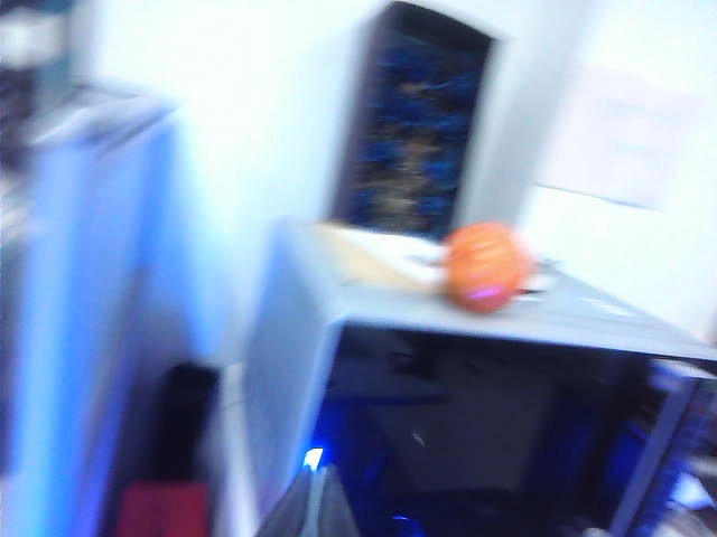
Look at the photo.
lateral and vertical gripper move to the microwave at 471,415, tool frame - 0.093 meters to the right, 0.234 meters down.
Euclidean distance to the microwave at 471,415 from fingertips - 0.355 meters.
